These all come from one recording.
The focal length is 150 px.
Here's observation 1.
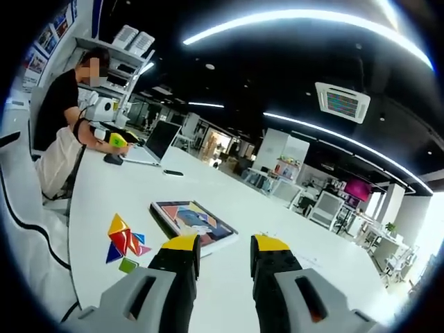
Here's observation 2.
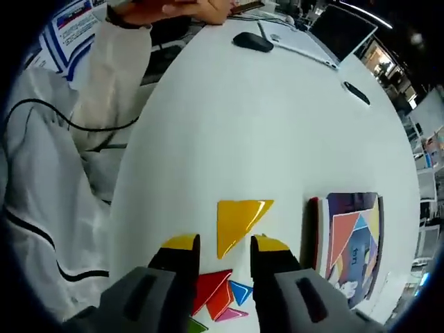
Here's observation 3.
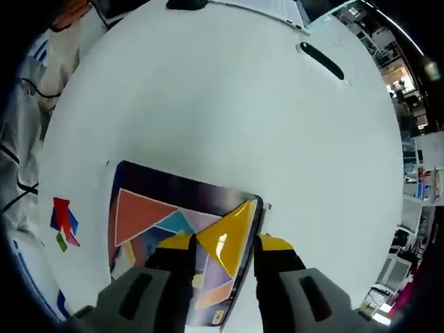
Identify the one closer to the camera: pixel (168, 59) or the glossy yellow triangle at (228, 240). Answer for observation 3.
glossy yellow triangle at (228, 240)

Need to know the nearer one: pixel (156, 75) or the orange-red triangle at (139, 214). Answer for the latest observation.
orange-red triangle at (139, 214)

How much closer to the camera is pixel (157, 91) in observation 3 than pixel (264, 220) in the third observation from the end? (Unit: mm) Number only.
475

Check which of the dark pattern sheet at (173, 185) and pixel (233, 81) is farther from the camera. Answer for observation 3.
pixel (233, 81)

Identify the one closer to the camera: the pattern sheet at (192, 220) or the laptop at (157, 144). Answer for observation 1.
pattern sheet

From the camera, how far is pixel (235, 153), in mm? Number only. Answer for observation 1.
5137

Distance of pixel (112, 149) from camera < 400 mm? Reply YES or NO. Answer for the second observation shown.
YES.

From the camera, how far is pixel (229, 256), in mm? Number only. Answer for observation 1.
310

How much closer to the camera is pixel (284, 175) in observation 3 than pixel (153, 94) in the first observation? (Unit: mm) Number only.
4359

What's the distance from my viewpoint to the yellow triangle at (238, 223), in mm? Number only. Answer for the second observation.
140

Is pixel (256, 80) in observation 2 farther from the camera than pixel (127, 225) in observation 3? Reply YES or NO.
YES.

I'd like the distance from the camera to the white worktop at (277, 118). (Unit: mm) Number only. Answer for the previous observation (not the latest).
186

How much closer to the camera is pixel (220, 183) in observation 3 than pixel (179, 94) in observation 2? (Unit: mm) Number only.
49

